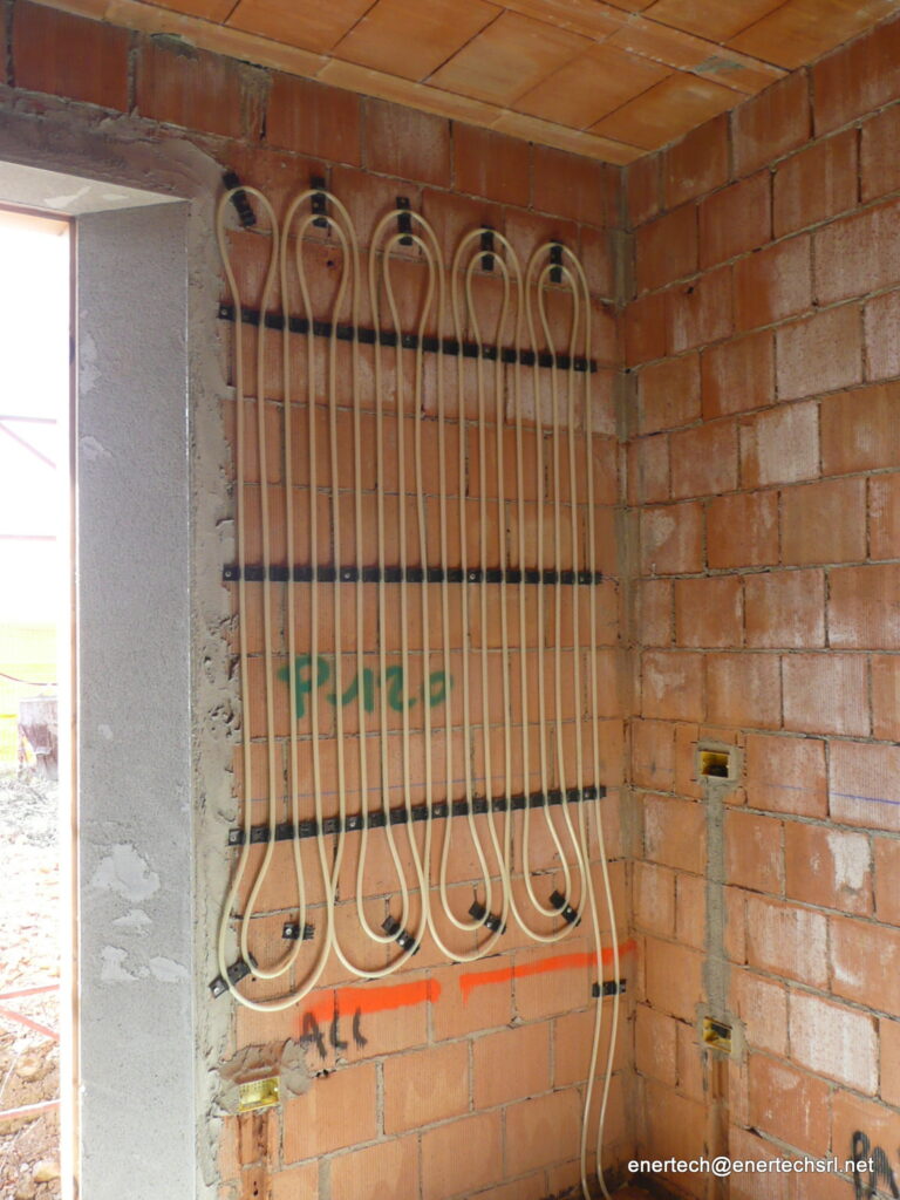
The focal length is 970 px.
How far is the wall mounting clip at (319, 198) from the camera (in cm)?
241.4
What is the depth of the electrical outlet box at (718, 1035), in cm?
258.1
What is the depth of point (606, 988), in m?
2.76
